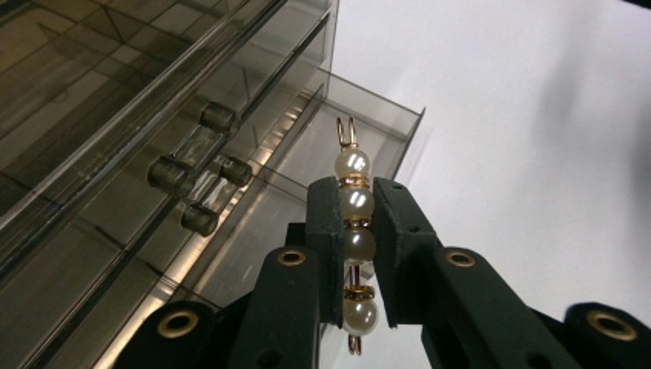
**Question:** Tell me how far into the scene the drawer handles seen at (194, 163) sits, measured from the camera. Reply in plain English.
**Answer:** I'd say 10.5 centimetres.

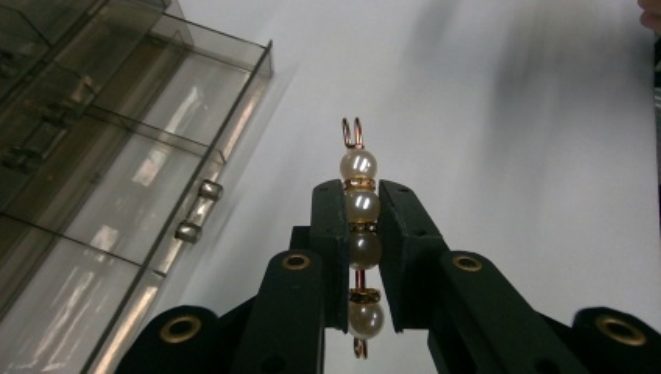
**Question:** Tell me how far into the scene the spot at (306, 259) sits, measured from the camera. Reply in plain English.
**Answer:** I'd say 7.0 centimetres.

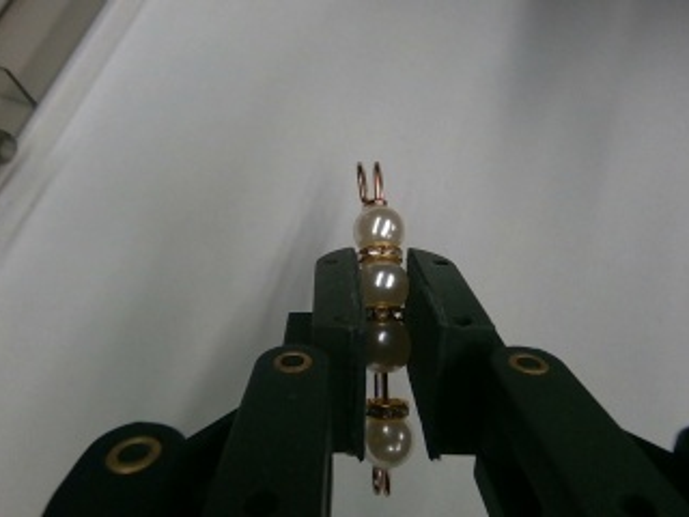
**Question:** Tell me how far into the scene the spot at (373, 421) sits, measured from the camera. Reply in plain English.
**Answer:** I'd say 8.8 centimetres.

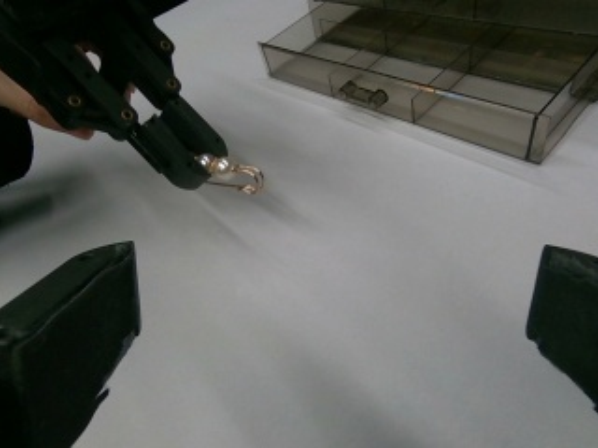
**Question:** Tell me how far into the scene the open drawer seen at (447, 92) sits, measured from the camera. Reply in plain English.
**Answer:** I'd say 22.9 centimetres.

